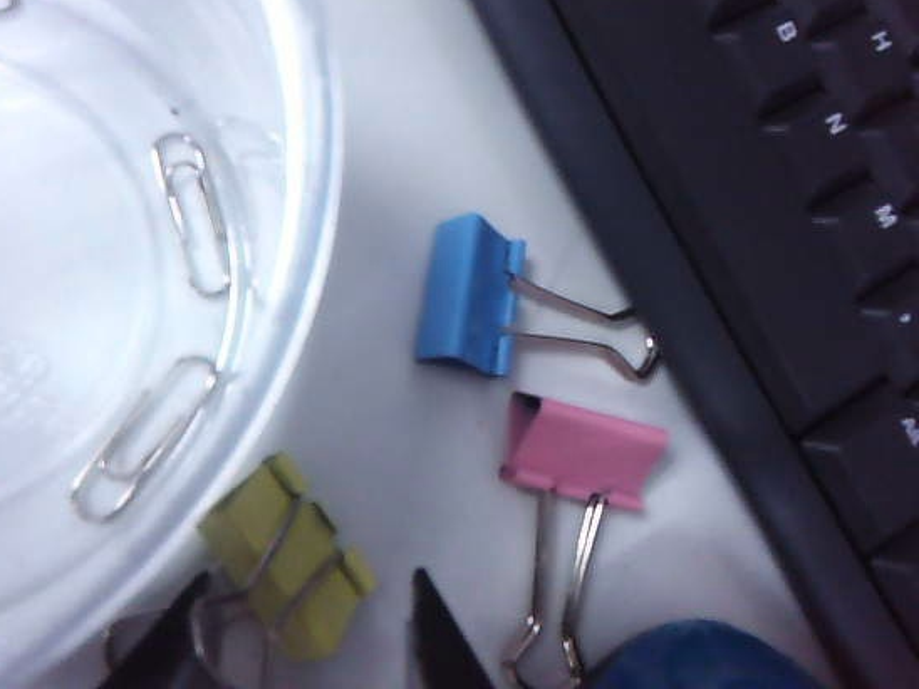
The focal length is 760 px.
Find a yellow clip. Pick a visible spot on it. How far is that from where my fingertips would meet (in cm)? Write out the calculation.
Where the fingertips would meet: at (320, 581), depth ≈ 9.6 cm
Yellow clip: at (285, 557), depth ≈ 11.1 cm
Forward = object depth - fingertip depth = 11.1 - 9.6 = 1.5 cm
Right of the fingertips ≈ -0.7 cm
Down from the fingertips ≈ 0.3 cm
Distance = √(forward² + right² + down²) = √(1.5² + (-0.7)² + 0.3²) = 1.7 cm
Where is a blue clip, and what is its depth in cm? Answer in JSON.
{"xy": [470, 314], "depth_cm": 12.8}
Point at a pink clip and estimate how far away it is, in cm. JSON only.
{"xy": [584, 456], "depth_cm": 13.2}
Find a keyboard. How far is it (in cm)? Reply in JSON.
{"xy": [752, 136], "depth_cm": 13.8}
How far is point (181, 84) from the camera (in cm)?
12.8
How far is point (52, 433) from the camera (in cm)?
11.2
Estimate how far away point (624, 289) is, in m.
0.145
